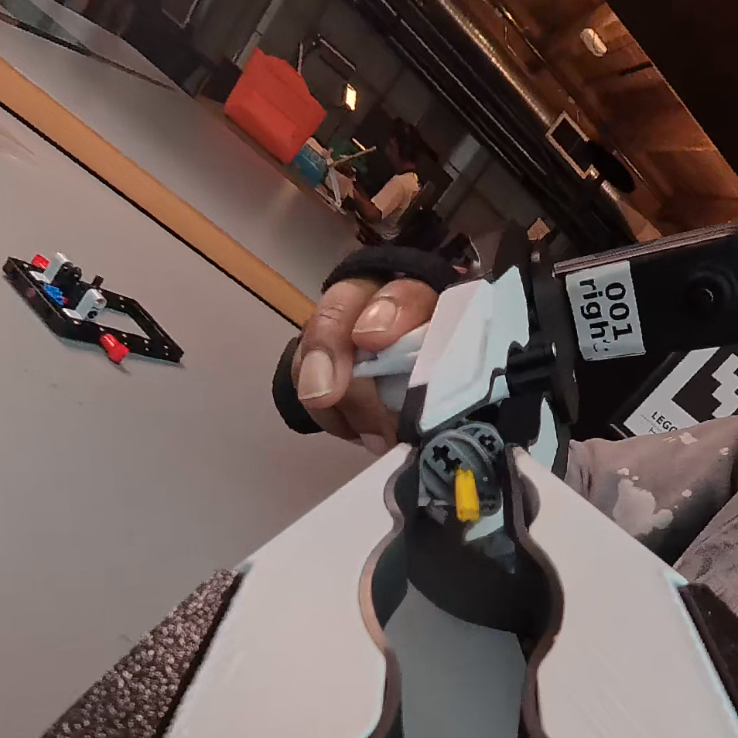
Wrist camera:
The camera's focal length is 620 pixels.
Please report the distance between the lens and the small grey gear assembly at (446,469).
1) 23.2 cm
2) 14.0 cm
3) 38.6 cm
2)
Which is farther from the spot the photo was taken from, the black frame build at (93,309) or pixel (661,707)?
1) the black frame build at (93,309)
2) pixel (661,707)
1)
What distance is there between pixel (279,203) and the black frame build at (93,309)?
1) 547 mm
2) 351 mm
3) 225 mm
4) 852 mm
4)
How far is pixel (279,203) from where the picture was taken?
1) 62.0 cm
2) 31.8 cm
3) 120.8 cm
3)
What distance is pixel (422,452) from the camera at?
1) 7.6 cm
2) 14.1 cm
2)
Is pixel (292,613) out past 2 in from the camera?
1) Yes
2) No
1)
